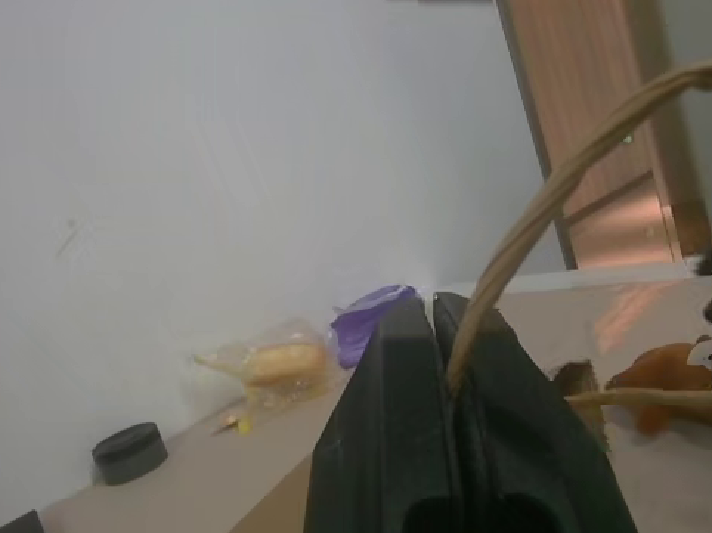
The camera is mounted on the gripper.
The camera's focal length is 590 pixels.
Quick one: depth of the brown toy at column 697, row 371?
338 millimetres
Quick one: depth of the bag handle at column 557, row 183?
65 millimetres
Quick one: depth of the spot at pixel column 336, row 313?
848 millimetres
Quick one: depth of the spot at pixel column 310, row 3?
889 millimetres
Quick one: depth of the spot at pixel column 178, row 389?
689 millimetres
Quick one: depth of the spot at pixel column 67, row 487?
601 millimetres
